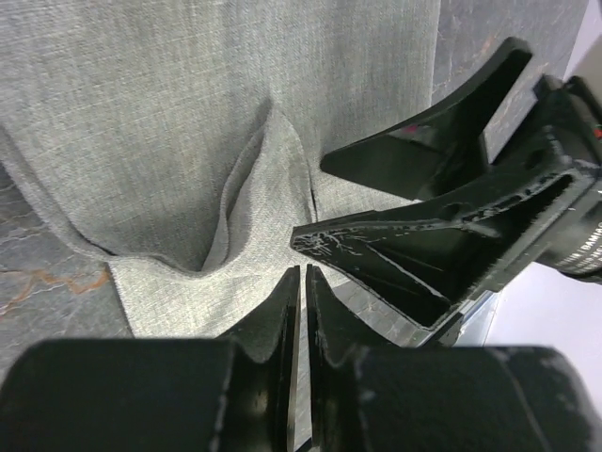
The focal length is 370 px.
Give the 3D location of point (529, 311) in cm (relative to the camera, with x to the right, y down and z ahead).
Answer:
(45.3, 17.0, 74.3)

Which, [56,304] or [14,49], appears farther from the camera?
[56,304]

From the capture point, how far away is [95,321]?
0.176 m

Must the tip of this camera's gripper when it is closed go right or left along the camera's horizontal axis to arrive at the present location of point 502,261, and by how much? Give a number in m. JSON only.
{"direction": "right", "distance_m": 0.075}

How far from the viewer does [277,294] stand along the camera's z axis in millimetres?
111

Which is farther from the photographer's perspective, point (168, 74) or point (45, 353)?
point (168, 74)

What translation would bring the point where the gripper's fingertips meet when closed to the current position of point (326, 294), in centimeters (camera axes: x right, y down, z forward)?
(0.8, 0.2, -3.8)

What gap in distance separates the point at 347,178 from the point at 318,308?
0.148 metres

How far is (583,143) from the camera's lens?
0.120 meters

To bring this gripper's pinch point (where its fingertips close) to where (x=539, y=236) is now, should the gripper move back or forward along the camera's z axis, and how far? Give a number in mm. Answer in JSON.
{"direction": "back", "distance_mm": 23}

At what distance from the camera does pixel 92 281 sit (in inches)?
6.60

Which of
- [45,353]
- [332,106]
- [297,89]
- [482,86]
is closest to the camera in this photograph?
[45,353]

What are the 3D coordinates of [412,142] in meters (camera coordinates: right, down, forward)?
(0.060, -0.048, 0.207)

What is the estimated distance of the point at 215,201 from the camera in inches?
7.76

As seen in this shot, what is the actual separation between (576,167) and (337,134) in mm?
151

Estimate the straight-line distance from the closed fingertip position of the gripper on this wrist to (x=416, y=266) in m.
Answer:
0.055

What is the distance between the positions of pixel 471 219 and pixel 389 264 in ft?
0.158

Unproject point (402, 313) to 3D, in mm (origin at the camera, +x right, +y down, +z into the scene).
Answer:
(46, 41, 179)

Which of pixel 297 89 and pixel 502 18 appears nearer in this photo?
pixel 297 89

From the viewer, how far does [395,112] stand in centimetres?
27.3

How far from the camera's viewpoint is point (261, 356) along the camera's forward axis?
6.3 cm

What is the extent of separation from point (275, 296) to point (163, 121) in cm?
10.0

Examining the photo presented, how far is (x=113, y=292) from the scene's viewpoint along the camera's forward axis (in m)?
0.177

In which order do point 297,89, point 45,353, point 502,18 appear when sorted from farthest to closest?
point 502,18
point 297,89
point 45,353

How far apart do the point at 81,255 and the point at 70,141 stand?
50 millimetres

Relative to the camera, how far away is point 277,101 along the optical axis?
199mm

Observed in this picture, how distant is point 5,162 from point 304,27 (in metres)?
0.148
